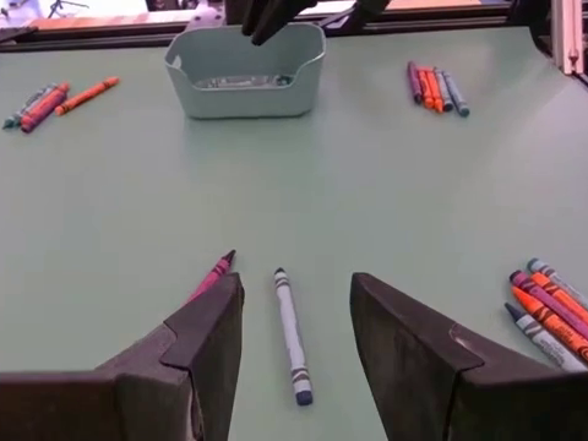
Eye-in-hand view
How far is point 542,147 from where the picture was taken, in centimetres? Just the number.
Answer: 37.6
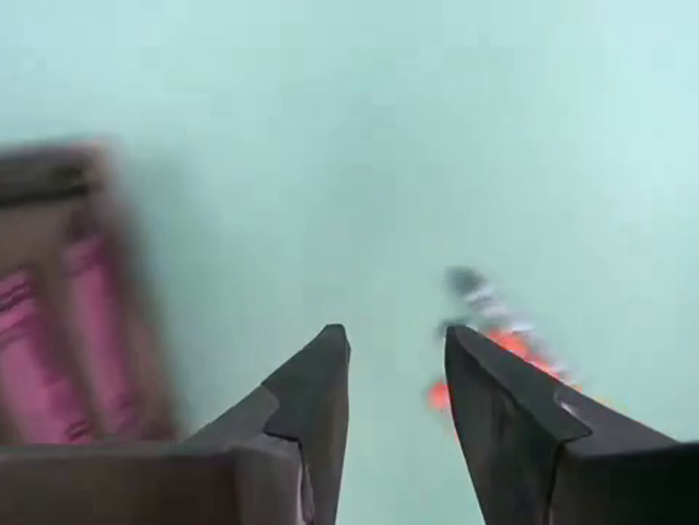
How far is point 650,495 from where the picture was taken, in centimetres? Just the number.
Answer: 4.2
